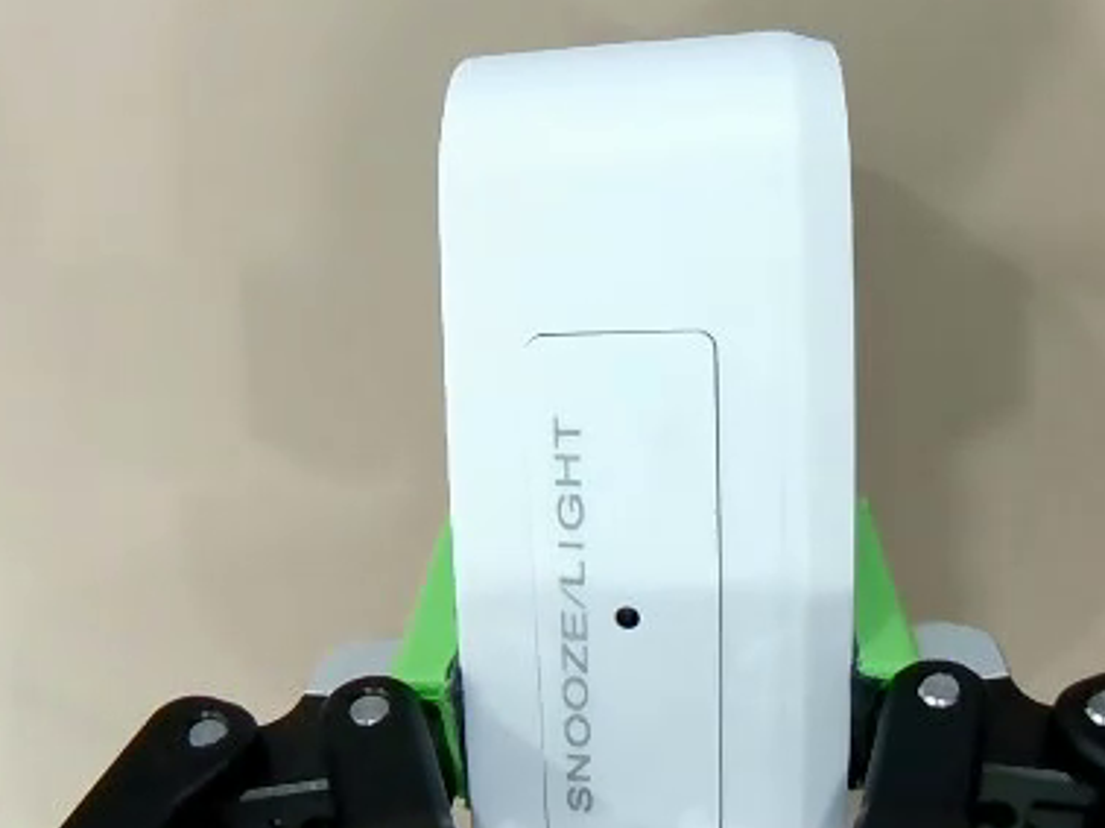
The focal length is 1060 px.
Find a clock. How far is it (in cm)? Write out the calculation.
Location: (644, 522)
Edge pixels: (447, 489), (856, 480)
Size in the image = sqrt((856 - 447)**2 + (489 - 480)**2) = 409 px
Physical size ~ 4.6 cm
Depth = focal length * physical size / size in the image = 1060 * 4.6 / 409 = 11.9 cm
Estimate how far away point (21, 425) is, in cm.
19.5
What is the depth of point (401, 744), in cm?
9.6
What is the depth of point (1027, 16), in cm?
18.7
